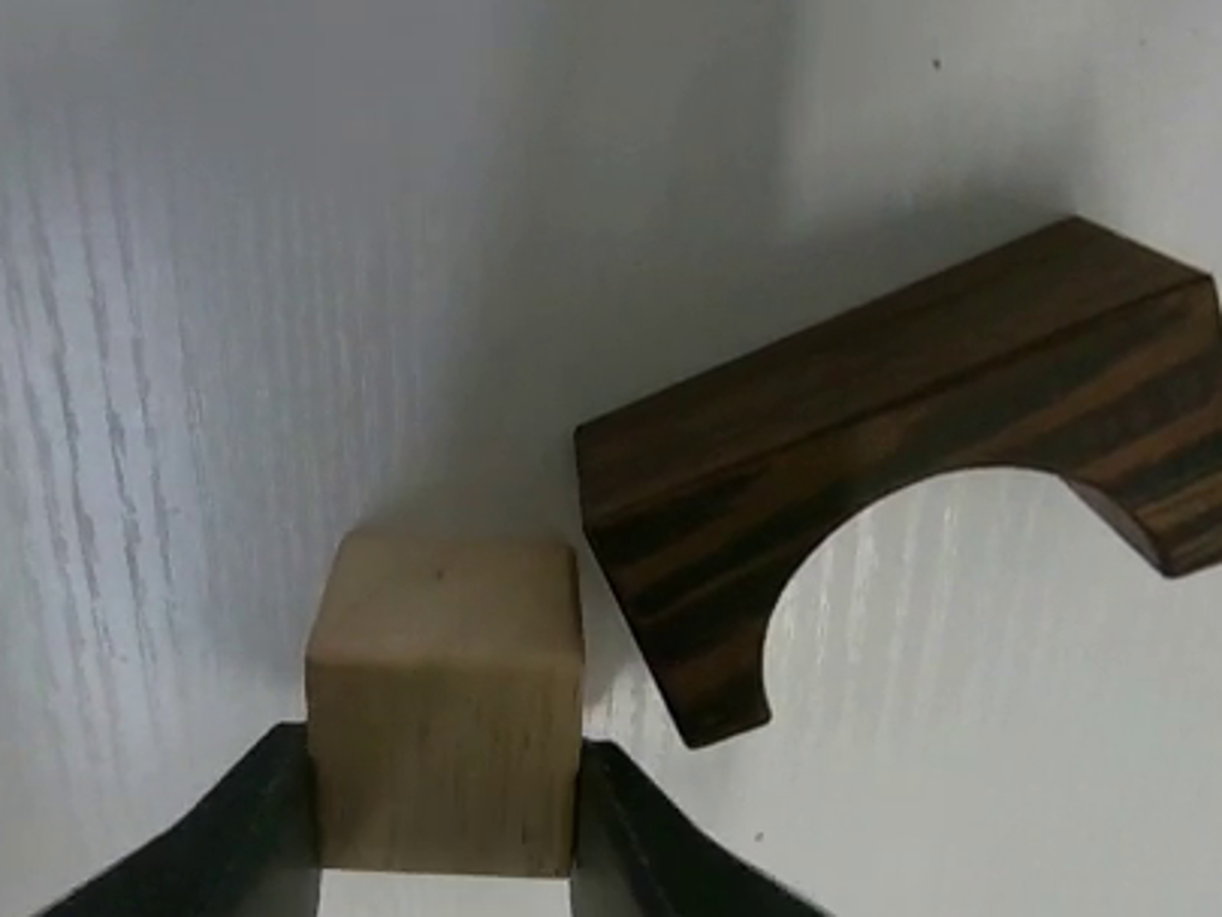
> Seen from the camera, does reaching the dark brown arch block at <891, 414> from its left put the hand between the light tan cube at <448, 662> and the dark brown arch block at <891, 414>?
Yes.
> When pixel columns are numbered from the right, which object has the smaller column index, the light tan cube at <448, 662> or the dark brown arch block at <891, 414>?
The dark brown arch block.
